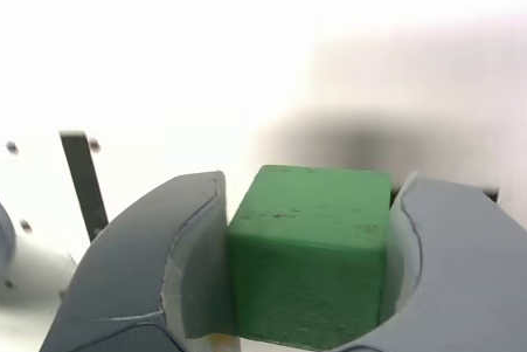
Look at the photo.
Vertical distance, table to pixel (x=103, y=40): 0 millimetres
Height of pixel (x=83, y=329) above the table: 225 millimetres
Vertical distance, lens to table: 277 millimetres
